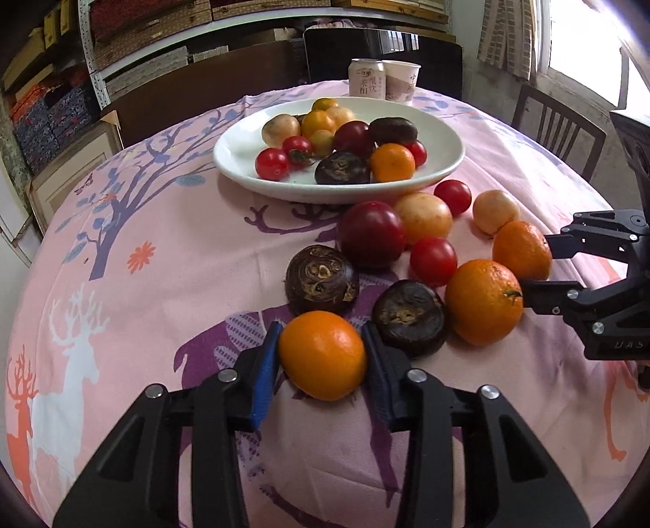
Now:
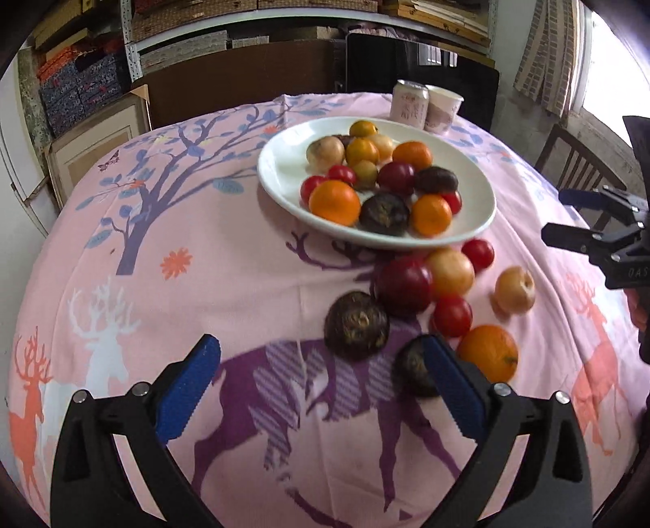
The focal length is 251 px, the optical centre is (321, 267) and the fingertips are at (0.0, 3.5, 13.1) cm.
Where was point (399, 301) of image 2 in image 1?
[366, 251]
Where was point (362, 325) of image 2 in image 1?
[323, 278]
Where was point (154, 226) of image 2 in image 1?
[123, 229]
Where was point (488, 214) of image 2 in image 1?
[457, 157]
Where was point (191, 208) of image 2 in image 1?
[156, 206]
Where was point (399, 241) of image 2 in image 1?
[356, 187]
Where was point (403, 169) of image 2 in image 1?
[358, 128]
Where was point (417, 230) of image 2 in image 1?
[379, 180]
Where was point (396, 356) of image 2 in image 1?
[372, 312]
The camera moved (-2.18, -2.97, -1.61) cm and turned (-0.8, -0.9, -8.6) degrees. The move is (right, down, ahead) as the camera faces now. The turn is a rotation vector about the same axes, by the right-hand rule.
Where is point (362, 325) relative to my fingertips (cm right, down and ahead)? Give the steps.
Match in image 1: (323, 278)
Lens distortion: small
With the camera's turn undone = (323, 278) rotated by (0.8, 0.9, 8.6) degrees = (326, 275)
Shift in y = 275 - 325 = -50 px
Pixels from centre = 275 - 267 = 8 px
Depth = (focal length * move down - pixels from centre * move ahead) / shift = (251 * (-2.97) - 8 * (-1.61)) / (-50) = (-745.47 - (-12.88)) / (-50) = -732.59 / (-50) = 14.7 cm
Right of the camera ~ 2.5 cm
Down from the camera ~ 3.5 cm
From the fingertips = (right, down, depth) - fingertips = (2.5, 3.5, 14.7) - (0.0, 3.5, 13.1) = (2.5, 0.0, 1.6) cm
If I closed now, would that point be between the fingertips? maybe
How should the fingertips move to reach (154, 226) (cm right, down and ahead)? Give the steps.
Match in image 1: (123, 229)
Lens distortion: too large to triangulate
Depth by eye ~ 22.0 cm
Right of the camera ~ -17.7 cm
Down from the camera ~ -4.4 cm
From the fingertips = (right, down, depth) - fingertips = (-17.7, -4.4, 22.0) - (0.0, 3.5, 13.1) = (-17.7, -7.9, 8.9) cm
If I closed now, would that point be between the fingertips? no
